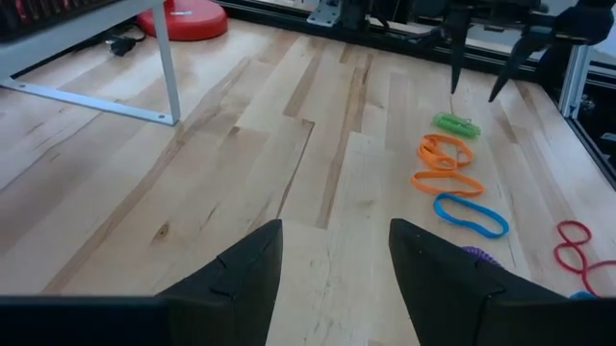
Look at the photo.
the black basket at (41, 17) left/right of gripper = left
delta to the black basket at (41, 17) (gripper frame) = 160 mm left, 80 mm up, 94 mm forward
